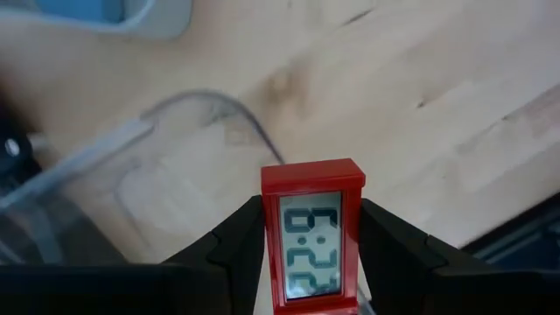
Input: Distance, the spot at x=428, y=161 to the digit display at pixel x=312, y=236?
1) 34 cm
2) 7 cm
3) 11 cm
4) 20 cm
Output: 4)
Input: Distance, the spot at x=289, y=56 to the spot at x=450, y=220?
1) 21 cm
2) 34 cm
3) 56 cm
4) 91 cm
Output: 1)
Input: Distance, the spot at x=414, y=197 to the spot at x=227, y=199?
1) 33 cm
2) 17 cm
Output: 2)
Input: Distance, the spot at x=239, y=14 to the spot at x=153, y=17?
1) 6 cm
2) 11 cm
Output: 1)
Input: Is the digit display at pixel x=312, y=236 at a shallower depth than the spot at x=414, y=197?
1) Yes
2) No
Output: 1)
Input: depth of the spot at x=239, y=14
1) 14 cm
2) 34 cm
3) 22 cm
4) 9 cm
Output: 3)
